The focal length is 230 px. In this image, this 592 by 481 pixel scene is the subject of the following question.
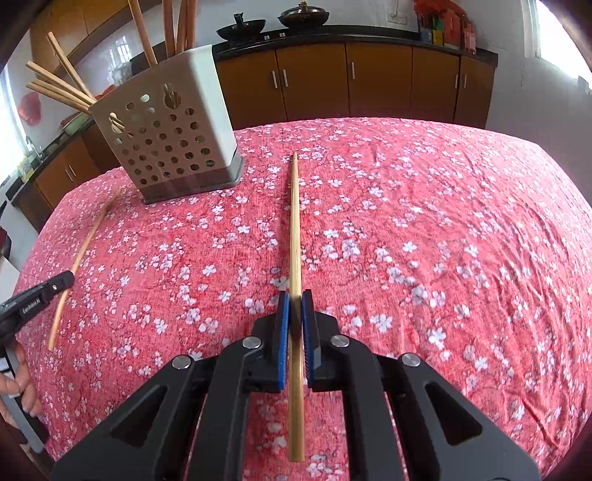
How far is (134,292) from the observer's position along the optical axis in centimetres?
15.4

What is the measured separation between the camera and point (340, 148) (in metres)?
0.249

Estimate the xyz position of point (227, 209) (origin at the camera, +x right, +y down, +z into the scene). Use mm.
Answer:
(-62, -28, 202)

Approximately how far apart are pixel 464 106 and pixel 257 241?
1.785 meters

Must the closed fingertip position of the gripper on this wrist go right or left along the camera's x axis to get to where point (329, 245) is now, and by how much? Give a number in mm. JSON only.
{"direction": "right", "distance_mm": 23}

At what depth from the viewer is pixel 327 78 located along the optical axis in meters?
1.041

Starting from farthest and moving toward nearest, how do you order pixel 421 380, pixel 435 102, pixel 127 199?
pixel 435 102 > pixel 127 199 > pixel 421 380

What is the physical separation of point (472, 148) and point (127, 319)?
1.476ft

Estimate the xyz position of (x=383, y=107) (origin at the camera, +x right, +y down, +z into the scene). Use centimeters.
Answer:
(54.4, -82.2, 117.0)

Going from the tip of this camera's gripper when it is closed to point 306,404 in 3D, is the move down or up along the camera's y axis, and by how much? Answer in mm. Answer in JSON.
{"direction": "down", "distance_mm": 50}

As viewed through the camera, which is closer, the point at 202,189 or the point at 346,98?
the point at 202,189

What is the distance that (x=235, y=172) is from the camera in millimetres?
225

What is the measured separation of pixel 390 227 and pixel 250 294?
0.114 m

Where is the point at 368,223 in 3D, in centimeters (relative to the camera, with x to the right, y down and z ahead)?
(5.6, -1.3, 17.0)

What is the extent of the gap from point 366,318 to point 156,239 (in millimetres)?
193

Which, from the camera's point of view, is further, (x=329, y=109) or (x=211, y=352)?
(x=329, y=109)

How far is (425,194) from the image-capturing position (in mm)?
185

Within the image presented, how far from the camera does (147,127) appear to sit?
0.161m

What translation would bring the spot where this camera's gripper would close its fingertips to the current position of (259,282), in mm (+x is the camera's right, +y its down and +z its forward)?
(-25, -9, 20)

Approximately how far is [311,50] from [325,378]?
135.5 centimetres

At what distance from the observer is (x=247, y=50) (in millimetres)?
880

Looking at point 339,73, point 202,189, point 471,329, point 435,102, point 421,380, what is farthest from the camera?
point 435,102

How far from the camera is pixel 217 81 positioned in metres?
0.171

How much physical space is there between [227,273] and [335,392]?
0.106 m

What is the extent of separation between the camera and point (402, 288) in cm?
13.2

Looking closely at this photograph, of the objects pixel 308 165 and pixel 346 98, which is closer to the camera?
pixel 308 165

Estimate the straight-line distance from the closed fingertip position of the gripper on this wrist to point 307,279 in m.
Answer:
0.022
